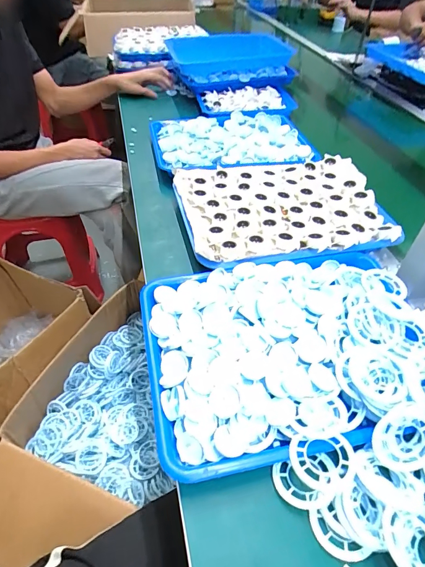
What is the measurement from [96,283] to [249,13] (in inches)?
66.51

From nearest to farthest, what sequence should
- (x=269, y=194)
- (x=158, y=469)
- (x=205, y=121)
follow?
(x=269, y=194) < (x=158, y=469) < (x=205, y=121)

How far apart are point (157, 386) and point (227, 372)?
2.90 inches

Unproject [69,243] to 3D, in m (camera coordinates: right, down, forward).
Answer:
(-0.497, -0.139, 1.248)

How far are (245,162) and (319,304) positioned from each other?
0.394 m

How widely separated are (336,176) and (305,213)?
0.133m

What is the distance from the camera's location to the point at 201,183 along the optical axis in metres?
0.632

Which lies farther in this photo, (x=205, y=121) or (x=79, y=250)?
(x=79, y=250)

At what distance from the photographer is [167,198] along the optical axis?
0.663 metres

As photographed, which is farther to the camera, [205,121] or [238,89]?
[238,89]

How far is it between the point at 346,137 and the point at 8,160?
116.1 centimetres

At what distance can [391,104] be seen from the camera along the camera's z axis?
123.2 cm

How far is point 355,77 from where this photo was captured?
1164mm

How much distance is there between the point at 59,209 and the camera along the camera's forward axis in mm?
1028

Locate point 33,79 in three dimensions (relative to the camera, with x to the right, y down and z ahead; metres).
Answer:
(-0.475, -0.541, 0.963)

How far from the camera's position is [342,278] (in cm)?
47.2

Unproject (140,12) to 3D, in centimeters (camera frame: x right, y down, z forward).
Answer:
(-23.3, -88.2, 118.6)

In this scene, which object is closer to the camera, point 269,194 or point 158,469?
point 269,194

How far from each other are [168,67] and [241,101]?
294mm

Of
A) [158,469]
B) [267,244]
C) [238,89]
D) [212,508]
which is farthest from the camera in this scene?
[238,89]

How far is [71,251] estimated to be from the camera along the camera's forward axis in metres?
1.296

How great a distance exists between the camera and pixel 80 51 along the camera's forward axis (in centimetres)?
147.9

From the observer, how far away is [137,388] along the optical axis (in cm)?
87.2
